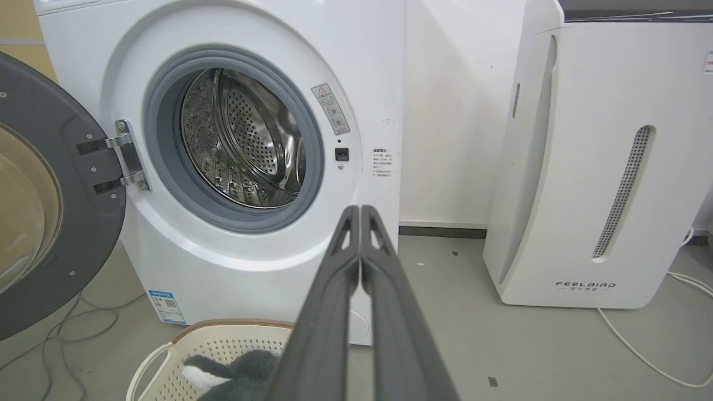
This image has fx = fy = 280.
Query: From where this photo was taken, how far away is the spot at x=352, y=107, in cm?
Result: Around 40.6 cm.
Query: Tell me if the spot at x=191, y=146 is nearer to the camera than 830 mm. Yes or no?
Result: Yes.
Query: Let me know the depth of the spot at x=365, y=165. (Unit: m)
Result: The spot at x=365, y=165 sits about 0.440 m away.
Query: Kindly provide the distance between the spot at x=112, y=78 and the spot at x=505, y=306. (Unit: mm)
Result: Straight line: 1018 mm.
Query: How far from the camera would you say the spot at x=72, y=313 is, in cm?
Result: Estimated at 78.3 cm.
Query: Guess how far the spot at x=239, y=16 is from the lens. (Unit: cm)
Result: Roughly 39.0 cm from the viewpoint.
